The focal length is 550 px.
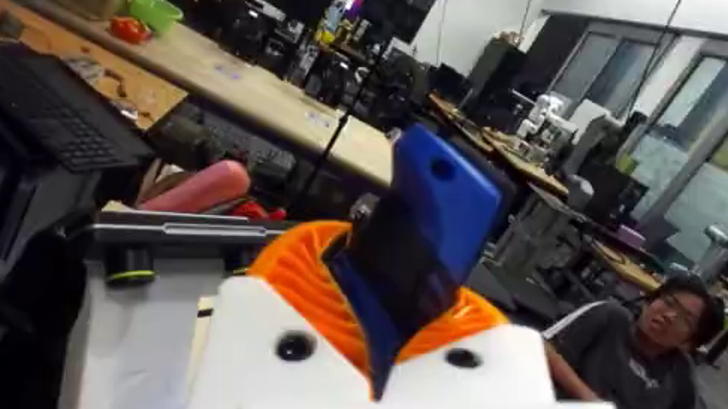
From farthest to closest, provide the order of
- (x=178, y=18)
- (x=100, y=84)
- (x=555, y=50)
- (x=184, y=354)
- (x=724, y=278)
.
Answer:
(x=555, y=50) > (x=724, y=278) > (x=178, y=18) > (x=100, y=84) > (x=184, y=354)

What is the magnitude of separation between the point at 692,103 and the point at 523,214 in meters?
2.731

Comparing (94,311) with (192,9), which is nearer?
(94,311)

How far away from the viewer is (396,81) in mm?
5861

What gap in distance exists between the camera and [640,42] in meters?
6.086

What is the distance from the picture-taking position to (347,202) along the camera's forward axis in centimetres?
264.8

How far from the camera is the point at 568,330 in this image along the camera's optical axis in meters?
1.945

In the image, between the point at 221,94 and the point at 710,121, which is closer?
the point at 221,94

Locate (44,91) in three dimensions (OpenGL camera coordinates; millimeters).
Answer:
(-616, 218, -1045)

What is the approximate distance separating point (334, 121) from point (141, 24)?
101.3 centimetres

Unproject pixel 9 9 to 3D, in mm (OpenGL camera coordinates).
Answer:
(-1168, 644, -1781)

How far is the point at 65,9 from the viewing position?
85.47 inches

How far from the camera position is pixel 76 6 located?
7.491 feet

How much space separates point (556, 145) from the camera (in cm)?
469.9

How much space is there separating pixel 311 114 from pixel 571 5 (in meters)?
5.711

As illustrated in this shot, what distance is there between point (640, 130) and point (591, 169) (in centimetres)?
224.8

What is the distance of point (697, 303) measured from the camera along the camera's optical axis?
1.770 m

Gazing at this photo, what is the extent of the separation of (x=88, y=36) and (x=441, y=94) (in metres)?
5.205

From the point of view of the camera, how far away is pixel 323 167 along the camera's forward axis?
2.356 meters

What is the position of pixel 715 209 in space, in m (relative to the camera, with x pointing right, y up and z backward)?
(3.191, -0.047, -4.996)

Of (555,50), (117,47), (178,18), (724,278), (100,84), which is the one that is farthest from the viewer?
(555,50)

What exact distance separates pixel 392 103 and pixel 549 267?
7.703 feet

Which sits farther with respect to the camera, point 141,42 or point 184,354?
point 141,42
